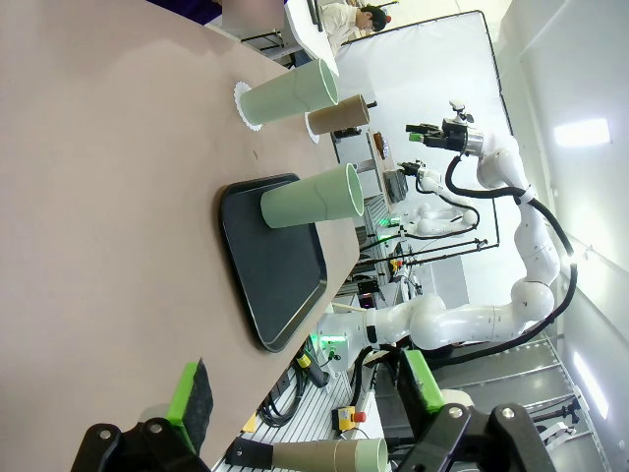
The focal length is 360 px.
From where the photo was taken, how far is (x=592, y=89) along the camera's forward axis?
2101mm

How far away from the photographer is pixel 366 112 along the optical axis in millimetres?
910

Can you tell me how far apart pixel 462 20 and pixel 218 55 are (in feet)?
11.069

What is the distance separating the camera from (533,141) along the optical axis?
339.4 cm

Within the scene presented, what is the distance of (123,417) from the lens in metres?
0.264

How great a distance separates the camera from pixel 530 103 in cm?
330.2

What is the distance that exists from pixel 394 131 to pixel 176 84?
10.386ft

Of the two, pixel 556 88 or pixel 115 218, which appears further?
pixel 556 88

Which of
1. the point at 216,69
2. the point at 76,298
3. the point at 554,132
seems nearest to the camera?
the point at 76,298

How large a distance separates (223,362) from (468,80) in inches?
138.07

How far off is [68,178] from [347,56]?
11.402 feet

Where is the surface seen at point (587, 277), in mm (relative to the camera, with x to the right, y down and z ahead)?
(2797, 383, 2852)

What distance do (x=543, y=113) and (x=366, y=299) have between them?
2.771 meters

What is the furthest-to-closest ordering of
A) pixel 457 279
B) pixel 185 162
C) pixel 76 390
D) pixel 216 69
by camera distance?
pixel 457 279 → pixel 216 69 → pixel 185 162 → pixel 76 390

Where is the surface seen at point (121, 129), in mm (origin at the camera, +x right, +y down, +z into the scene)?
(-204, -118, 330)

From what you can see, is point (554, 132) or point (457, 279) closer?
point (457, 279)

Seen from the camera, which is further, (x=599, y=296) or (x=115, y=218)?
(x=599, y=296)

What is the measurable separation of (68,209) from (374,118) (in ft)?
11.083

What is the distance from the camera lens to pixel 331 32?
2.422m

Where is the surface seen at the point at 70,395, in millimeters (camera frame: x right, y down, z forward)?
(-196, 126, 221)

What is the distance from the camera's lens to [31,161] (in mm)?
226

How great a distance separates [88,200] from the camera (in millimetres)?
283

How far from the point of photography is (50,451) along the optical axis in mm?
185
